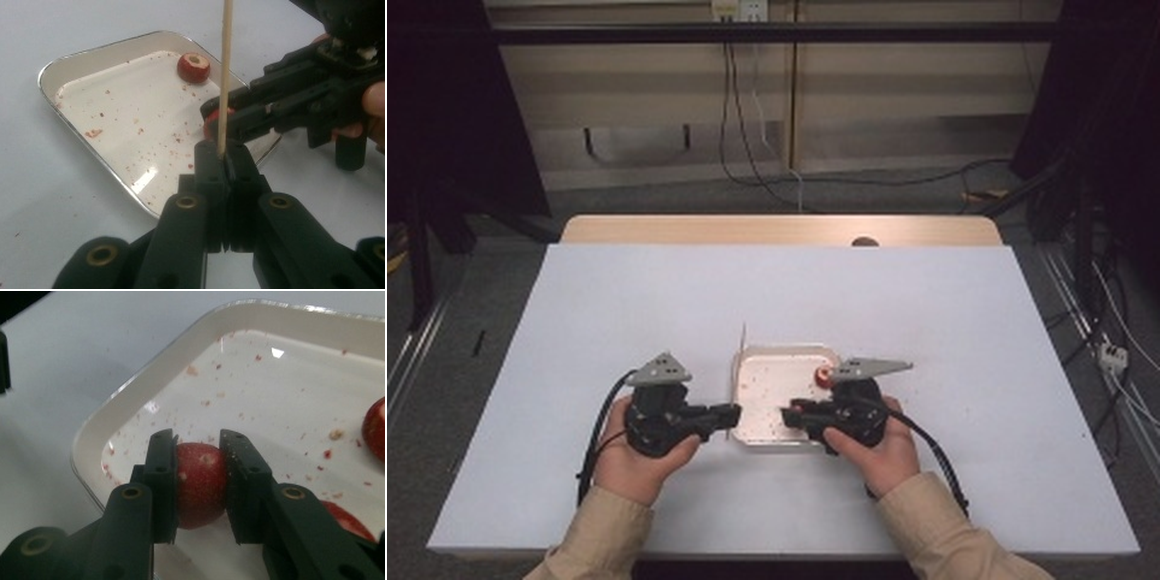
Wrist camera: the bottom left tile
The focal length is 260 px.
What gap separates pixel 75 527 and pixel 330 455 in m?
0.119

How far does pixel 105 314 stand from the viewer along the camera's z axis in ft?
0.890

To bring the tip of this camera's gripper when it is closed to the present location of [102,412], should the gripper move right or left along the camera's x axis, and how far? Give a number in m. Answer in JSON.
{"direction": "left", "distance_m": 0.053}

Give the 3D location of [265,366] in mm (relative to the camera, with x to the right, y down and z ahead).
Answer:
(41, -40, 153)

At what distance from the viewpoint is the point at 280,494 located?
0.067 m

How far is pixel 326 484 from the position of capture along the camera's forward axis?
106 mm

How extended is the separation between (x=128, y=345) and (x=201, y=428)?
12.3cm

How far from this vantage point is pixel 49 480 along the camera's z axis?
154 millimetres

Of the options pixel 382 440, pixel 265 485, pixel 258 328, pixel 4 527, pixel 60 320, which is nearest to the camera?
pixel 265 485

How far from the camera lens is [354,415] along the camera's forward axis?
12.0 centimetres

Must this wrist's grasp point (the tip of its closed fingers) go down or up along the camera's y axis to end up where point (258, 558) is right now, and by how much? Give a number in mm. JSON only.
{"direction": "down", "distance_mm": 39}

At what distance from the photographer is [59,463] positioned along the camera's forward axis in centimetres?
16.0

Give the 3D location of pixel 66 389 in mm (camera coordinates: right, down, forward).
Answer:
(-104, -38, 208)

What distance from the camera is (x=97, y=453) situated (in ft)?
0.487

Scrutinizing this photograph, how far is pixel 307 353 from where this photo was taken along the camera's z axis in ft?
0.493

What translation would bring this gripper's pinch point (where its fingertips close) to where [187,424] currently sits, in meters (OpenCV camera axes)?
(-0.004, -0.013, 0.032)

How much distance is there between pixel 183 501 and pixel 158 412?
8.6 cm

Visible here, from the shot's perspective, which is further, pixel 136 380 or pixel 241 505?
pixel 136 380

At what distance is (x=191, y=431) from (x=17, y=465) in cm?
12.6

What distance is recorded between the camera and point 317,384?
0.135 m

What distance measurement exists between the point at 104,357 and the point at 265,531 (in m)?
0.198

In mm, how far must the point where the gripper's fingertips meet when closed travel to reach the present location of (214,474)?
31

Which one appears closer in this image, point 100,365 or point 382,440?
point 382,440

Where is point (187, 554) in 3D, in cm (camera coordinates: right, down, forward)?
(-0.2, 4.8, 10.5)

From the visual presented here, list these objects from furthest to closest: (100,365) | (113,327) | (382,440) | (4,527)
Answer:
(113,327)
(100,365)
(4,527)
(382,440)

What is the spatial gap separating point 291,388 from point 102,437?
0.357ft

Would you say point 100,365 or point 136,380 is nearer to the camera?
point 136,380
